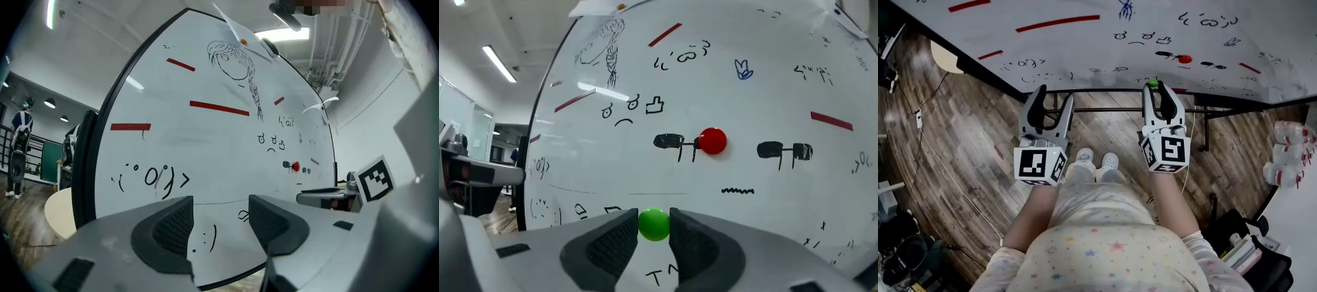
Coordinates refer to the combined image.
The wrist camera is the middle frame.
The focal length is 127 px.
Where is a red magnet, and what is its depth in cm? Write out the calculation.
Position in the image: (713, 140)
Edges: (698, 140), (726, 140)
Size in the image = 726 - 698 = 28 px
True size ~ 3.0 cm
Distance from the camera = focal length * true size / size in the image = 127 * 3.0 / 28 = 13.6 cm
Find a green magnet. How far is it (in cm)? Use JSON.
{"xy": [655, 223], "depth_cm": 10.1}
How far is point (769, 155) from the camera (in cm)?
11.3
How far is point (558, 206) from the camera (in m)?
0.189
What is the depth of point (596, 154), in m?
0.181
